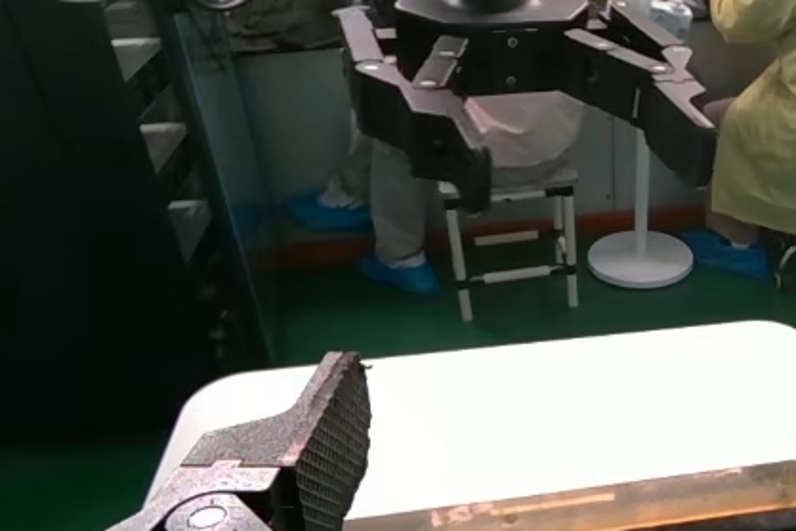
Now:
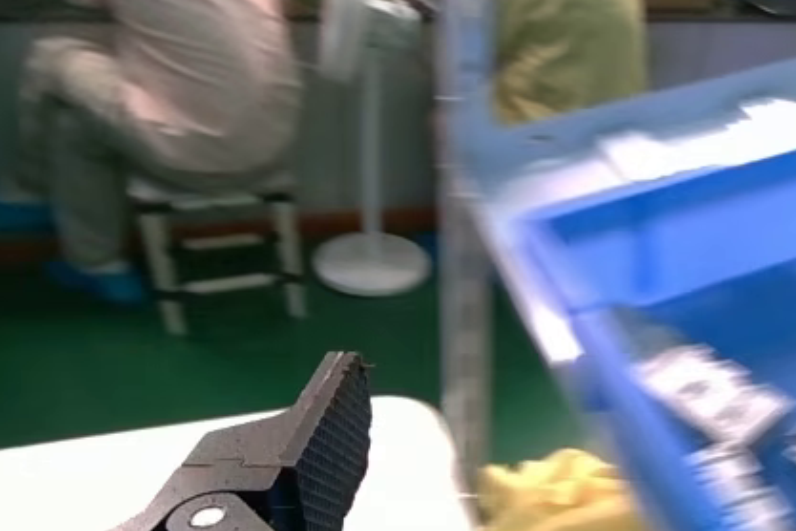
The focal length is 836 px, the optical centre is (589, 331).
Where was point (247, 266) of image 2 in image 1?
[529, 259]
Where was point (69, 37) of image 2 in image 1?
hidden
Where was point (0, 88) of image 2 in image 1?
[336, 104]
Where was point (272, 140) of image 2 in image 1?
[562, 136]
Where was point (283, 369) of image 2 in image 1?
hidden
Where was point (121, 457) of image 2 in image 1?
[538, 359]
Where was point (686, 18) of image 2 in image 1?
out of view
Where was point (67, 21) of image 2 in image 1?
hidden
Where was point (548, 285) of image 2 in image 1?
out of view
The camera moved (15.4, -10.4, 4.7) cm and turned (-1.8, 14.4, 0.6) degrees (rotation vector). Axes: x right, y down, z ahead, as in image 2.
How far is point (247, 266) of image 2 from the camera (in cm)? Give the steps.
In image 1: (529, 259)
Lens distortion: small
With the camera's turn undone = (529, 259) rotated by (1.8, -14.4, -0.6) degrees = (308, 230)
Parallax in x = 308 − 247 = 61 px
Pixels from centre = 308 − 589 = -281 px
Depth = (focal length × move right − pixels from centre × move ahead) / parallax = (836 × 15.4 − (-281) × 4.7) / 61 = (12874.4 − (-1320.7)) / 61 = 14195.1 / 61 = 232.7 cm
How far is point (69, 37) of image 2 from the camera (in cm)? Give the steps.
In image 1: hidden, so can't triangulate
Depth by eye ≈ 201.7 cm
